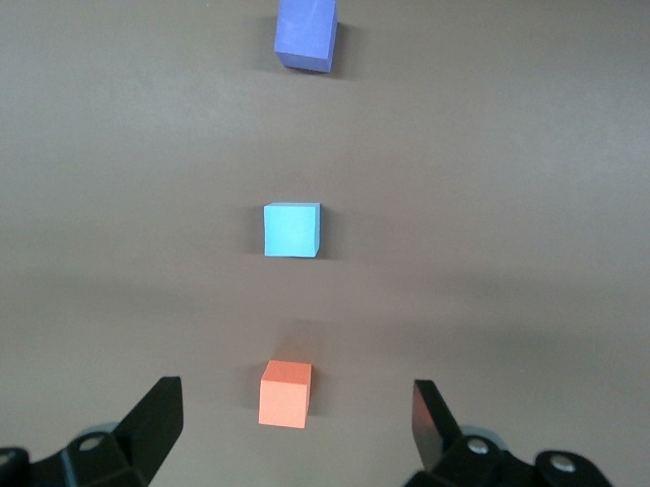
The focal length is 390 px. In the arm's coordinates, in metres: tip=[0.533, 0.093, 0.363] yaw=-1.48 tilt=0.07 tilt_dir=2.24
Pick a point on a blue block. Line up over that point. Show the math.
Blue block: at (306, 30)
Where the gripper would land: (333, 247)
Offset right in the image ≈ -0.026 m
Offset up in the image ≈ 0.248 m
Image right, in the arm's axes = (cos(yaw), sin(yaw)) = (cos(-1.48), sin(-1.48)) = (0.091, -0.996)
Image up, in the arm's axes = (-sin(yaw), cos(yaw)) = (0.996, 0.091)
Move = offset right × image right + offset up × image up = -0.026 × (0.091, -0.996) + 0.248 × (0.996, 0.091) = (0.245, 0.048) m
New position = tip + move = (0.533, 0.093) + (0.245, 0.048) = (0.778, 0.141) m
Length of the move = √(0.245² + 0.048²) = 0.250 m
Lined up before moving (within 0.02 m)? 0.250 ≥ 0.02, so no
